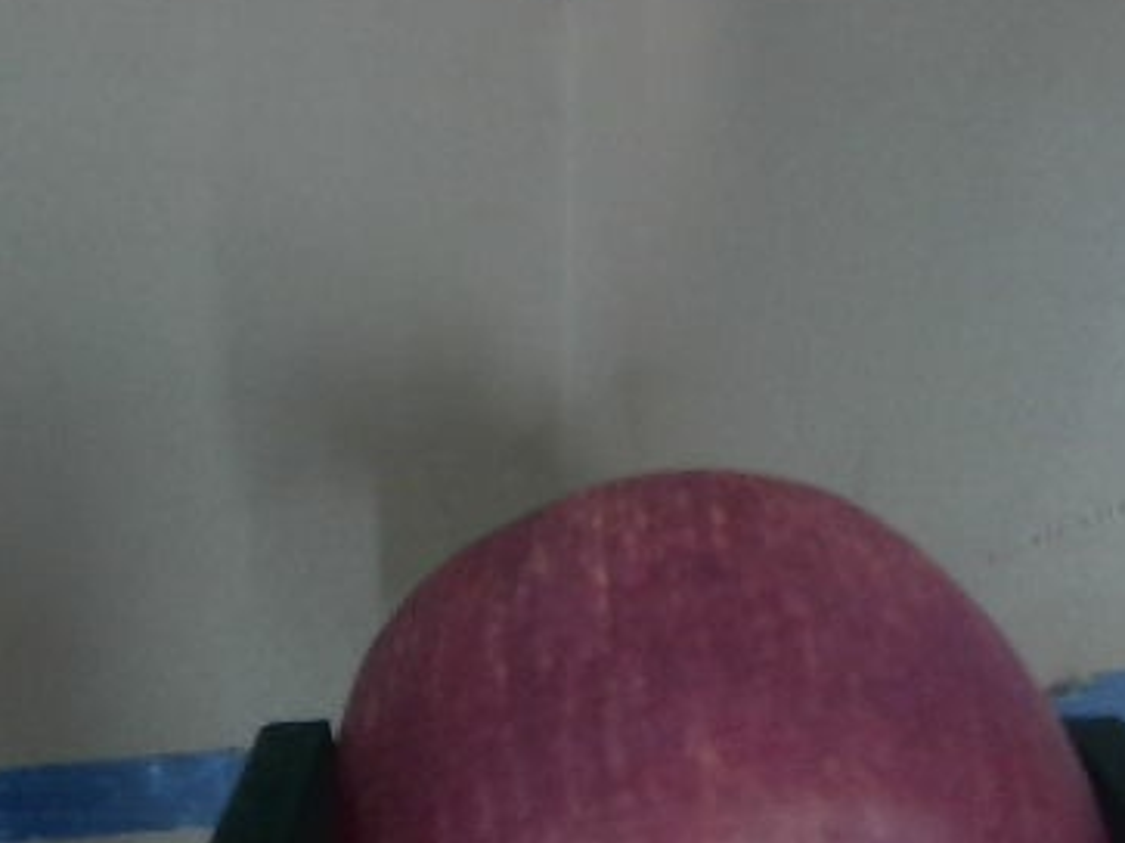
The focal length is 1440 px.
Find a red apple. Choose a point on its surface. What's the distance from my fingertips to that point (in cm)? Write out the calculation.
Where the fingertips would meet: at (686, 772), depth ≈ 16.0 cm
Red apple: at (686, 739), depth ≈ 11.8 cm
Ahead = object depth - fingertip depth = 11.8 - 16.0 = -4.2 cm
Right of the fingertips ≈ -0.3 cm
Down from the fingertips ≈ -1.8 cm
Total distance = √(ahead² + right² + down²) = √((-4.2)² + (-0.3)² + (-1.8)²) = 4.6 cm
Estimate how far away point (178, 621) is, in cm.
17.6
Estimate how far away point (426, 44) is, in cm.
17.1
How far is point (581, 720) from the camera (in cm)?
12.1
